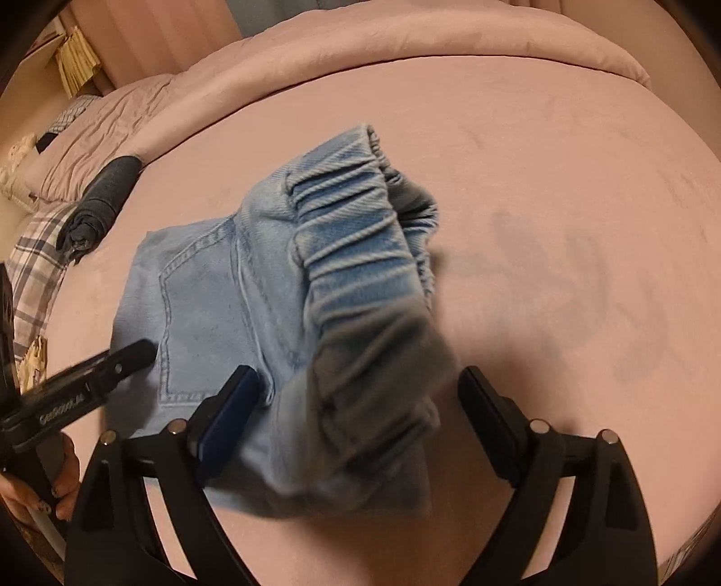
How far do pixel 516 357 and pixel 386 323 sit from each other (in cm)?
8.2

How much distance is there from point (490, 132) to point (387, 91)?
0.147 metres

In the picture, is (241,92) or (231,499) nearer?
(231,499)

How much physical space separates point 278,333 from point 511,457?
87mm

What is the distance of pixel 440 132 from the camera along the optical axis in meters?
0.195

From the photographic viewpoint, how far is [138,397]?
0.129 metres

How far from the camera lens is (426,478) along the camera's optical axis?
0.297 ft

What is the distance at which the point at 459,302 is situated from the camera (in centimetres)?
13.0

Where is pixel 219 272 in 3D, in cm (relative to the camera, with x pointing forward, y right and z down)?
(13.3, -7.6, -1.2)

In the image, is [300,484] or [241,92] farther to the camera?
[241,92]

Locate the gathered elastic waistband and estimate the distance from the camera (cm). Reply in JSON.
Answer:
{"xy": [352, 235], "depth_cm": 7.3}

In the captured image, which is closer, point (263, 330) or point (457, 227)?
point (263, 330)

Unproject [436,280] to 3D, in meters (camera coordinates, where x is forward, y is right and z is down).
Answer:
(0.138, 0.039, -0.007)

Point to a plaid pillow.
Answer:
(36, 262)

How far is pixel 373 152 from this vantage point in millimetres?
74

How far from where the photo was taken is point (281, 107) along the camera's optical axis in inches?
12.37

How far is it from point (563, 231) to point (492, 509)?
0.152 m

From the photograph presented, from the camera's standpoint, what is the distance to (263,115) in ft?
1.050

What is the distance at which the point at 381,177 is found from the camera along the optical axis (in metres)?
0.073
